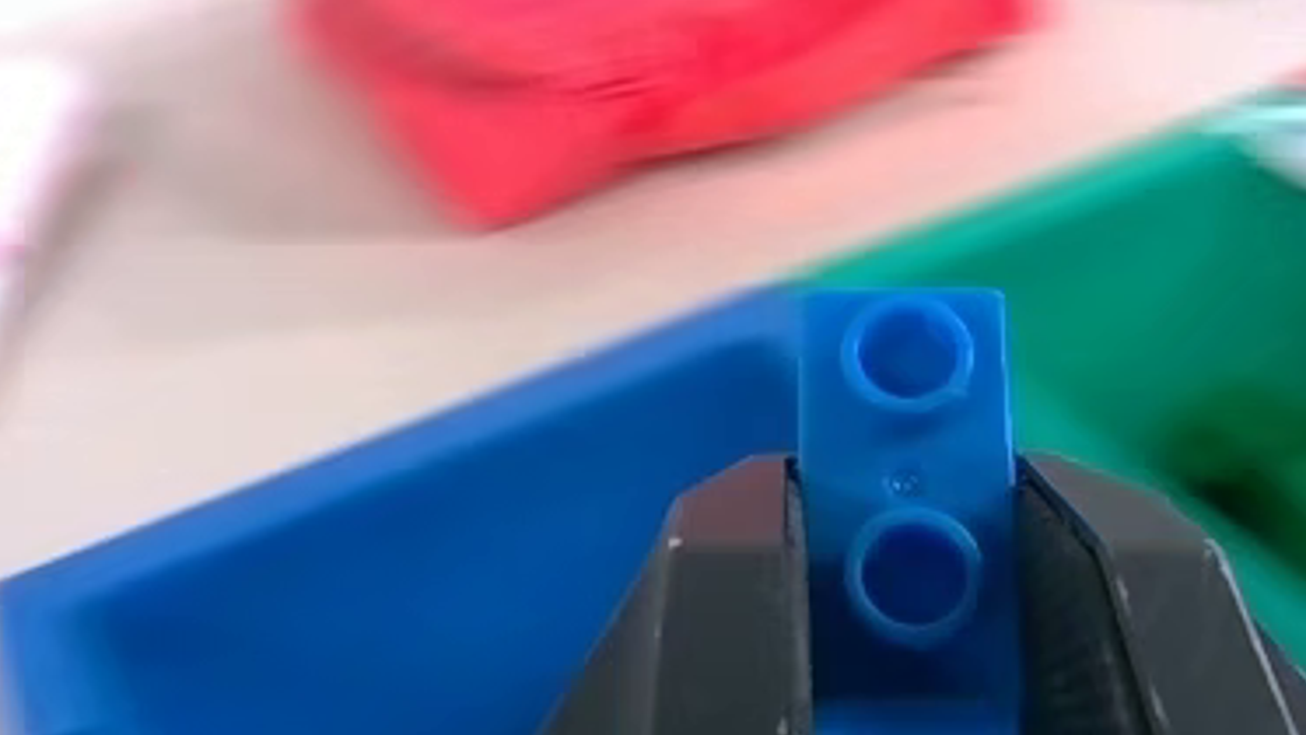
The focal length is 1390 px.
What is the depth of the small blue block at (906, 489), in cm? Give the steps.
True size ≈ 2.6 cm
Endpoints: (903, 290), (910, 693)
Size in the image = √((910 − 903)² + (693 − 290)²) = 403 px
Depth = focal length × true size / size in the image = 1390 × 2.6 / 403 = 9.0 cm
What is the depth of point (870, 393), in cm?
9.1
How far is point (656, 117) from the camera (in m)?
0.401
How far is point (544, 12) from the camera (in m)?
0.381
